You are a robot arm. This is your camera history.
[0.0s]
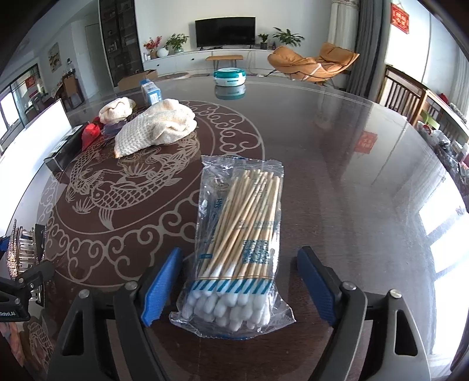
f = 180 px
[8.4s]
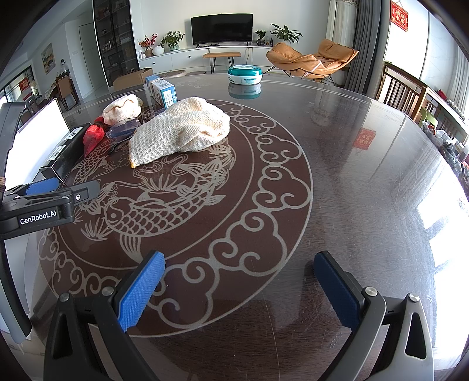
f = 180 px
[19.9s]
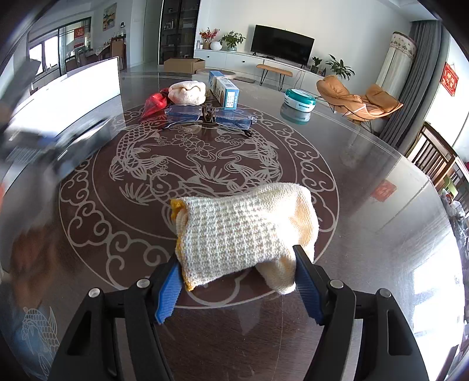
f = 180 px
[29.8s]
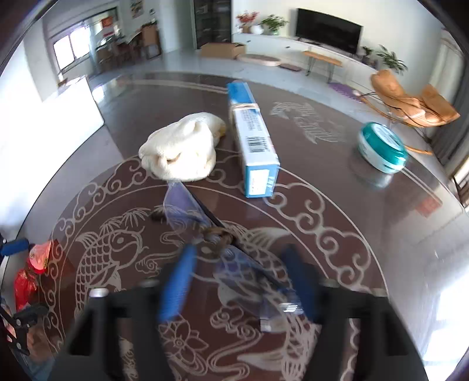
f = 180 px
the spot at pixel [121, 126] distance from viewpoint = 9.4in.
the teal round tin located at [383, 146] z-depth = 6.2in.
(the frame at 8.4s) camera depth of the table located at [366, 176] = 6.5in.
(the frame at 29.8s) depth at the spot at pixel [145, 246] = 5.5in.
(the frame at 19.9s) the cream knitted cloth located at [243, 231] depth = 4.0in.
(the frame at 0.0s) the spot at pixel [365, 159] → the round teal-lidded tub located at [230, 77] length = 12.9in.
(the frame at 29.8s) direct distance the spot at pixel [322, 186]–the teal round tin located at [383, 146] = 4.1in.
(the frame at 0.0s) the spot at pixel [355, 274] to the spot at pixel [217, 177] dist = 5.0in.
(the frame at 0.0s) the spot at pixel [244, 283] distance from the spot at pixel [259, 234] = 1.1in.
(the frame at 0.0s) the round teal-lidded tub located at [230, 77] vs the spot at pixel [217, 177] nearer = The spot at pixel [217, 177].
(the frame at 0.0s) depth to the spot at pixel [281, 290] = 4.2in.
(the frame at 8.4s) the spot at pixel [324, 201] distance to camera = 5.7in.
